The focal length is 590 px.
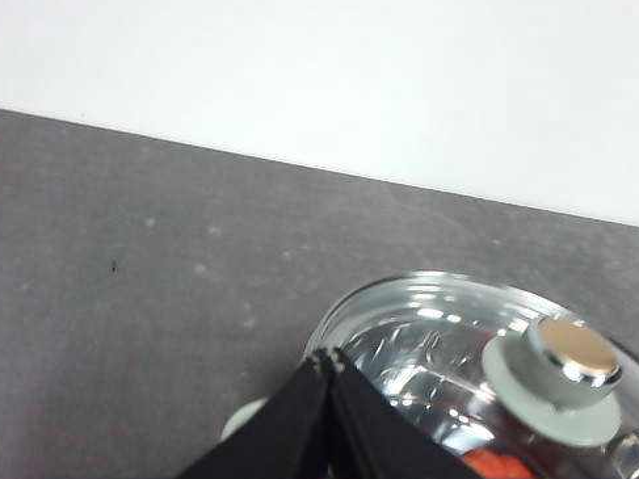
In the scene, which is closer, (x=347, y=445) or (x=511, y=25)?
(x=347, y=445)

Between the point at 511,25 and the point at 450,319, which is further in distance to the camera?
the point at 511,25

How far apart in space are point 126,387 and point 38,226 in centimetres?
20.7

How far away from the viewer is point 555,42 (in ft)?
2.63

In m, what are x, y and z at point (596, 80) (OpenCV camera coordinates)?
(0.391, -0.225, 0.845)

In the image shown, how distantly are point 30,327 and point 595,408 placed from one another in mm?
382

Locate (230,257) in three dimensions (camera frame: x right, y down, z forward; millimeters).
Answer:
(-89, 18, 594)

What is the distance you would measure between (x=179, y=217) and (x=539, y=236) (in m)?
0.52

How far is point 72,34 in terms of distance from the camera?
68.2 cm

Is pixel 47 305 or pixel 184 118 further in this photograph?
pixel 184 118

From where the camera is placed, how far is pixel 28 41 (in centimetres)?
67.5

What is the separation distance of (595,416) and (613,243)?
2.412 ft

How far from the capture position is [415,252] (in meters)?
0.71

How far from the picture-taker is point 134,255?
1.812ft

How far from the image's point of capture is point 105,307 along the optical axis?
48.6cm

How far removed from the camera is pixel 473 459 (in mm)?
344

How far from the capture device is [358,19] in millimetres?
741

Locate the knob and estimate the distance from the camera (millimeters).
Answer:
(570, 358), 267 millimeters
